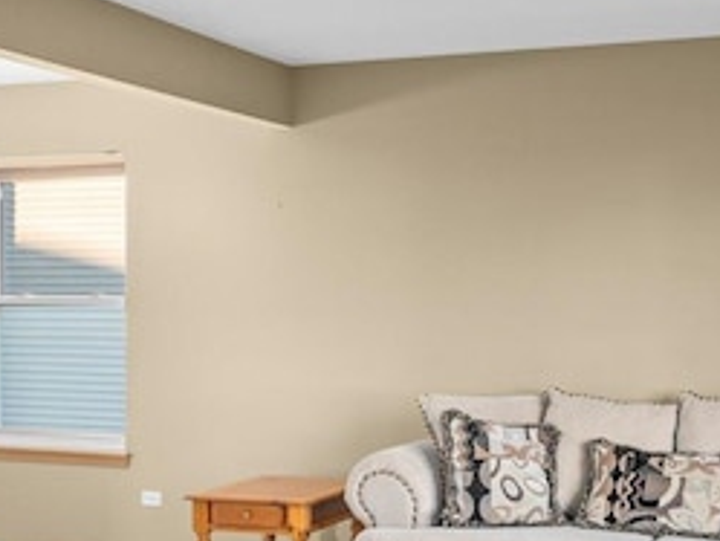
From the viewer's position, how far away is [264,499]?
5.63 m

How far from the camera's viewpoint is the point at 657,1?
5068 mm

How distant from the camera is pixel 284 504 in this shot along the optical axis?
5570mm

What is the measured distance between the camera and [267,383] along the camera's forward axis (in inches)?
260

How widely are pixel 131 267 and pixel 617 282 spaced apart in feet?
8.77

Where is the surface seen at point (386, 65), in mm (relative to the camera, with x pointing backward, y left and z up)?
(-6405, -141, 1007)

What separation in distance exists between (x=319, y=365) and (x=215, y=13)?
1.90m

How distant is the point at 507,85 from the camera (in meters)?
6.12

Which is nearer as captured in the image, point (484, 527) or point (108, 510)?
point (484, 527)

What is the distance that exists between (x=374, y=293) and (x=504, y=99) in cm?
115

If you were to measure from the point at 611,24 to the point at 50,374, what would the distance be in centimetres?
378

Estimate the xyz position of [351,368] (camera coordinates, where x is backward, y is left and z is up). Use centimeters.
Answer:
(-641, 4, -50)

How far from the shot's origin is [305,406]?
651 cm

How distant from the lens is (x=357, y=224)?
644cm

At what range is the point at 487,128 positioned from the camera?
615 cm

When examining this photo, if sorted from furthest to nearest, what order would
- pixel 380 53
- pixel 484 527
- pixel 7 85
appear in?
1. pixel 7 85
2. pixel 380 53
3. pixel 484 527

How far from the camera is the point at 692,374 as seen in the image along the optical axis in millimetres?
5627

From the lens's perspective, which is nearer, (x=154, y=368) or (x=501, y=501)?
(x=501, y=501)

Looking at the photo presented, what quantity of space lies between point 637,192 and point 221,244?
223cm

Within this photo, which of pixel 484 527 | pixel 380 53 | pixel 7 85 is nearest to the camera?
pixel 484 527

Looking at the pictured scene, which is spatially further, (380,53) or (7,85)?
(7,85)

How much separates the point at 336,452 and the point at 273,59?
77.7 inches

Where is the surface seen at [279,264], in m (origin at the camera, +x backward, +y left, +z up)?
(-6.62, 0.40, 0.02)
